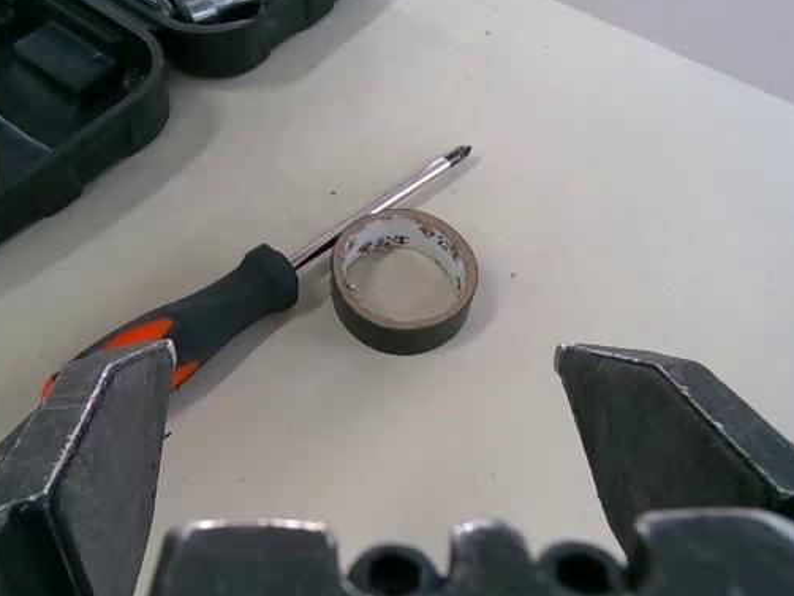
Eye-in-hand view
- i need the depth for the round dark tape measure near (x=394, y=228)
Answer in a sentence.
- The round dark tape measure near (x=394, y=228) has a depth from the camera of 23.3 centimeters.
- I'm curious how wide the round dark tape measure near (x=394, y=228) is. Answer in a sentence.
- The round dark tape measure near (x=394, y=228) is approximately 4.9 centimeters in width.
